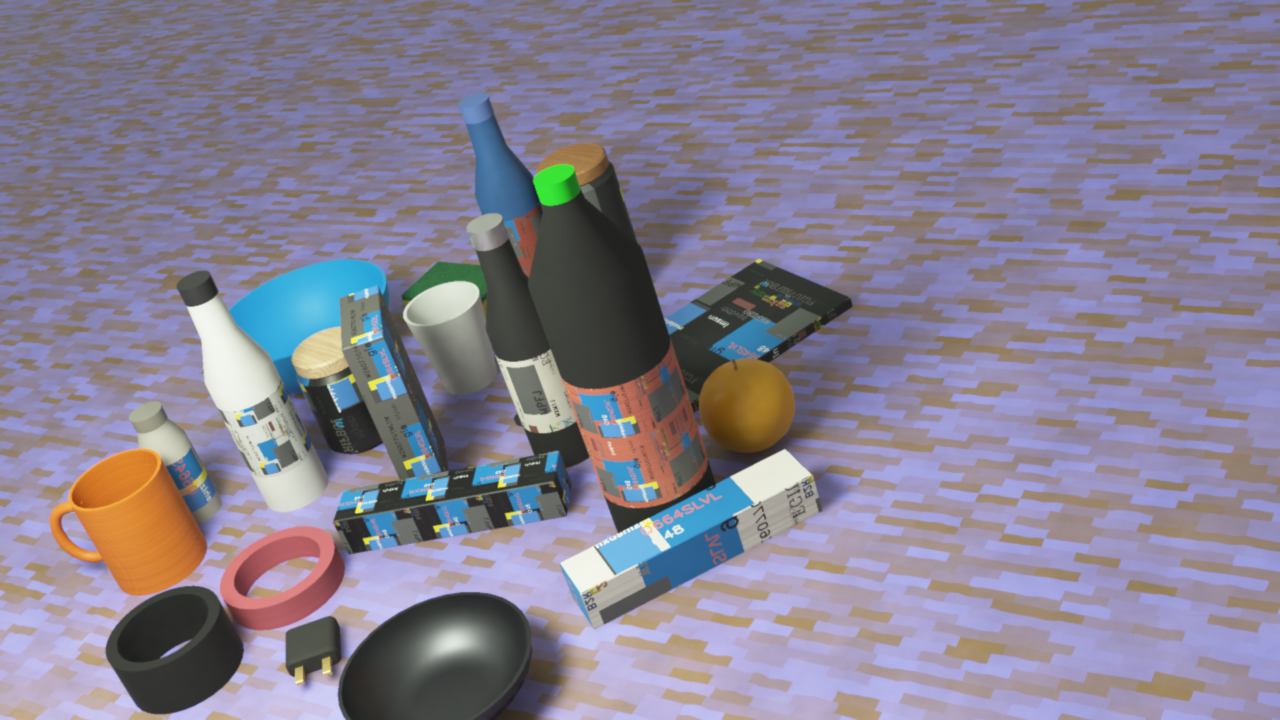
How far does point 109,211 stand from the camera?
2.146 metres

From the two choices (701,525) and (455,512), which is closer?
(701,525)

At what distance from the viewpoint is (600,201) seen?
150.0cm

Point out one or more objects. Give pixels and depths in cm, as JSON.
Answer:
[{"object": "bowl", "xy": [440, 661], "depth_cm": 118.7}]

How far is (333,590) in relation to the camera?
1299 millimetres

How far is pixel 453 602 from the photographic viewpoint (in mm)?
1194

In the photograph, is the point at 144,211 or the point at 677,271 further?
the point at 144,211

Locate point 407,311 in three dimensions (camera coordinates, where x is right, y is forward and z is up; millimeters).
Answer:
(-219, 1485, 46)

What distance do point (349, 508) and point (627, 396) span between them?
0.306 meters

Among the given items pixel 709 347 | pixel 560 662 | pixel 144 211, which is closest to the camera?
pixel 560 662

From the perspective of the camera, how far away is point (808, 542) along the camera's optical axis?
1.193 meters

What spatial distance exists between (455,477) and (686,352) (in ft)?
0.827

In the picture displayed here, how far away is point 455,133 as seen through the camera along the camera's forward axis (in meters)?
2.042

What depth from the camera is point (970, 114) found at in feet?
5.567

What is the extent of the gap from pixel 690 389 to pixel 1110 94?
0.601m

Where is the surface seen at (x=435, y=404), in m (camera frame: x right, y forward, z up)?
(-0.195, 1.503, -0.042)

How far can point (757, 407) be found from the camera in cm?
126.0

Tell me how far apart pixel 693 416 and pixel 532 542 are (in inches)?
7.05
